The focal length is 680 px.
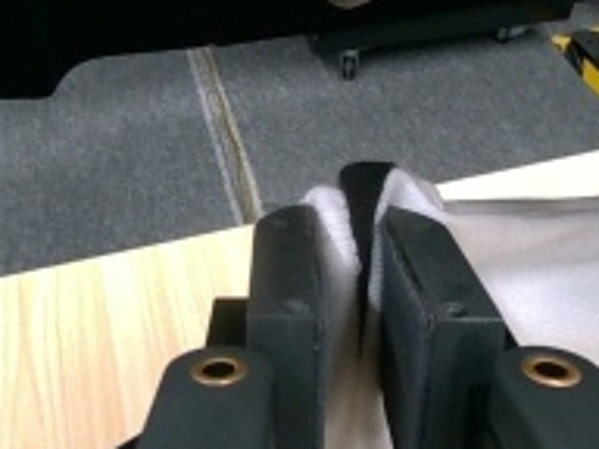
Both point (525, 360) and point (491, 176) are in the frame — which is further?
point (491, 176)

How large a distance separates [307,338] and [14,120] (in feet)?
4.66

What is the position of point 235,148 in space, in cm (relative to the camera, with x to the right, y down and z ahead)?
(-12.5, -15.0, 132.4)

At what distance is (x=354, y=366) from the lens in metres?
0.10

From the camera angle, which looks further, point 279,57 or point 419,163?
point 279,57

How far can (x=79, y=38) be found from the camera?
1185mm

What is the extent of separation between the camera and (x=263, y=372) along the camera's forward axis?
0.231 feet

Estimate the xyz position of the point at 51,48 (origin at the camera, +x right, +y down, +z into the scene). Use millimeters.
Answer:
(-439, -313, 1184)

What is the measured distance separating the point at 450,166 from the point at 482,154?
7.5 cm

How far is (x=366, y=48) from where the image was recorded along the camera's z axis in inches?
56.84

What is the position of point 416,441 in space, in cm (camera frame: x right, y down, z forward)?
(1.4, 2.6, 8.1)

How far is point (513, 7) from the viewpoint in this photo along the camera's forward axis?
149.7cm

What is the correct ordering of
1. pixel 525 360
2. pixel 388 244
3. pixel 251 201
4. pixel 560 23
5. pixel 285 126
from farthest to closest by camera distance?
pixel 560 23, pixel 285 126, pixel 251 201, pixel 388 244, pixel 525 360

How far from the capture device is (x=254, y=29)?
126.6cm

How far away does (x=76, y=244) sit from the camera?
1159 mm

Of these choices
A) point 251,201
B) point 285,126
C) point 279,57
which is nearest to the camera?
point 251,201

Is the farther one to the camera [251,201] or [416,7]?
[416,7]

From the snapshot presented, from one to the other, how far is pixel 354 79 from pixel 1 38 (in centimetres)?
71.0

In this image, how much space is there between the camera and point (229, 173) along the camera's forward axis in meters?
1.28

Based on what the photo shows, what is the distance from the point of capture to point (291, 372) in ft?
0.25

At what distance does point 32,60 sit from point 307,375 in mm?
1251

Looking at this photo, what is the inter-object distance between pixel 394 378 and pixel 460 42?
62.58 inches

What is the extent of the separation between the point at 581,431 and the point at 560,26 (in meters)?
1.75
